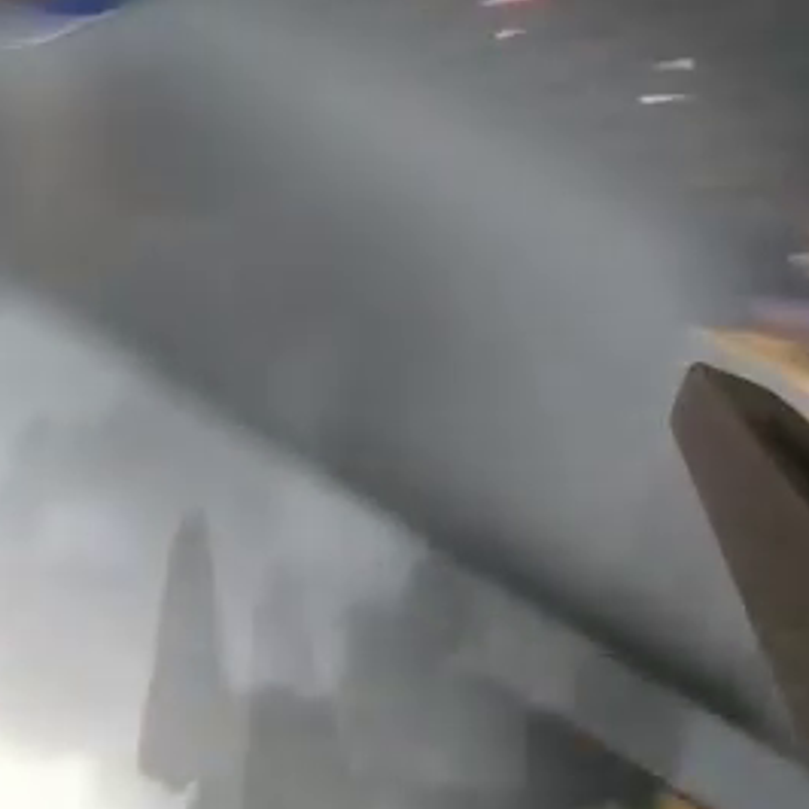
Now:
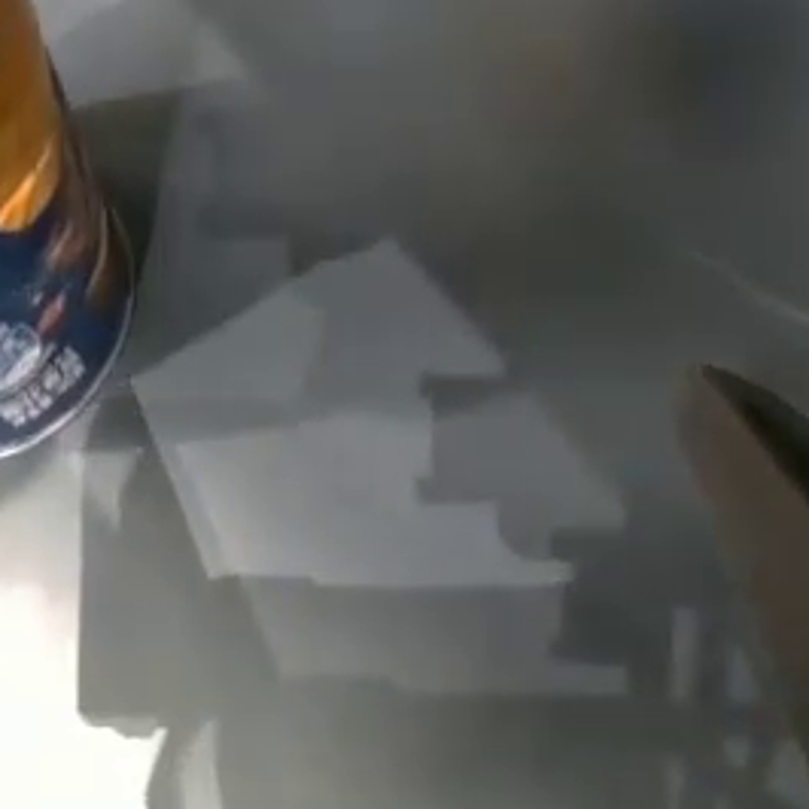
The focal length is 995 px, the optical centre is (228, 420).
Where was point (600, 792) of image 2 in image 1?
[160, 526]
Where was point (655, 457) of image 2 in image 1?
[154, 332]
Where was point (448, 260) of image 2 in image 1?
[4, 252]
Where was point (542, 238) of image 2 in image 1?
[61, 228]
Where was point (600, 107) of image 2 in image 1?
[83, 151]
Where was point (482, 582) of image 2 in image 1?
[60, 426]
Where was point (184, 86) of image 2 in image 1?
out of view
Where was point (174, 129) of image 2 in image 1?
out of view
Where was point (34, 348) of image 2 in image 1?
out of view
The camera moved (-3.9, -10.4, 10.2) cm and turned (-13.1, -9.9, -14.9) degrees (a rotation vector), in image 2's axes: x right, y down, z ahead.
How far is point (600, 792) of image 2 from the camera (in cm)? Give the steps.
In image 1: (160, 526)
Lens distortion: small
With the camera's turn undone = (160, 526) rotated by (13.1, 9.9, 14.9) degrees = (336, 301)
Disparity in y = 301 - 792 = -491 px
Pixels from centre = 301 - 420 = -119 px
Depth = (focal length * move down - pixels from centre * move ahead) / disparity = (995 * (-10.4) - (-119) * 10.2) / (-491) = (-10348 - (-1213.8)) / (-491) = -9134.2 / (-491) = 18.6 cm
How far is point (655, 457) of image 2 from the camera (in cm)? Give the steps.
In image 1: (154, 332)
Lens distortion: small
With the camera's turn undone = (154, 332) rotated by (13.1, 9.9, 14.9) degrees = (383, 101)
Disparity in y = 101 - 457 = -356 px
Pixels from centre = 101 - 420 = -319 px
Depth = (focal length * move down - pixels from centre * move ahead) / disparity = (995 * (-10.4) - (-319) * 10.2) / (-356) = (-10348 - (-3253.8)) / (-356) = -7094.2 / (-356) = 19.9 cm
